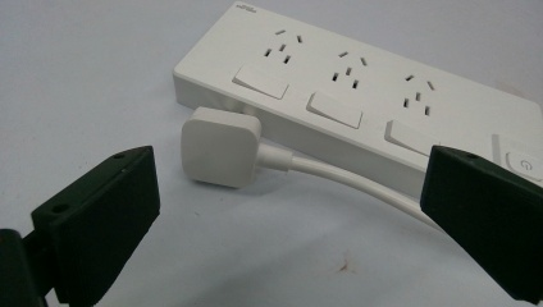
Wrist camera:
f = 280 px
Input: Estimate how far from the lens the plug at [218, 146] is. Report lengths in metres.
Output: Approximately 0.130 metres
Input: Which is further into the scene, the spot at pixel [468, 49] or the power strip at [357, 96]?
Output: The spot at pixel [468, 49]
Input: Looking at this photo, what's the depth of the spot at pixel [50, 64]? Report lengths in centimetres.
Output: Approximately 17.9 centimetres
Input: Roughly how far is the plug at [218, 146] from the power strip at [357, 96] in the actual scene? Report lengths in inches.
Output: Approximately 3.4 inches
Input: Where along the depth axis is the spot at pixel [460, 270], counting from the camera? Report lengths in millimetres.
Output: Approximately 139 millimetres
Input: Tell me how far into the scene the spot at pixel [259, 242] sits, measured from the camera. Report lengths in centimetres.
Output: Approximately 13.5 centimetres
